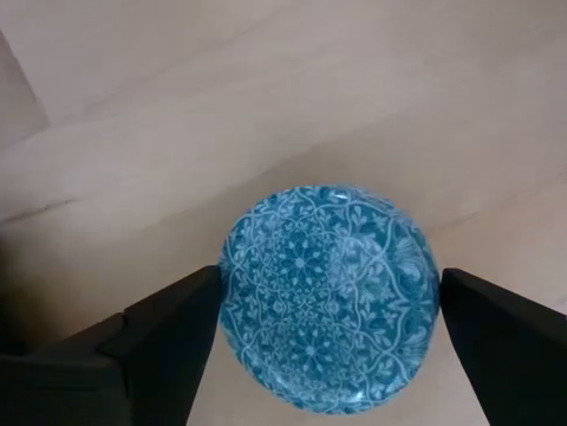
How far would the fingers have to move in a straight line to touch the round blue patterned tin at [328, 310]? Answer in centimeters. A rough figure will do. 1 centimeter
